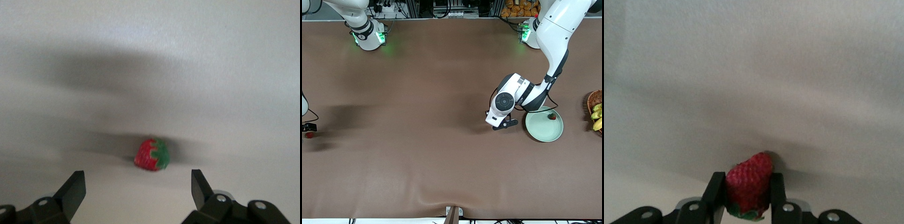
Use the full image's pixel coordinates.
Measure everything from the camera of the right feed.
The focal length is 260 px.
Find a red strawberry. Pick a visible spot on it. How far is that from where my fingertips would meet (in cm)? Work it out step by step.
Where the fingertips would meet: pixel (747, 197), depth ≈ 16.4 cm
Red strawberry: pixel (749, 182), depth ≈ 14.1 cm
Ahead = object depth - fingertip depth = 14.1 - 16.4 = -2.3 cm
Right of the fingertips ≈ 0.2 cm
Down from the fingertips ≈ -1.7 cm
Total distance = √(ahead² + right² + down²) = √((-2.3)² + 0.2² + (-1.7)²) = 2.9 cm
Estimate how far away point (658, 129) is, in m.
0.166
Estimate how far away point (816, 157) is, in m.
0.151
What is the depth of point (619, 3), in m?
0.142
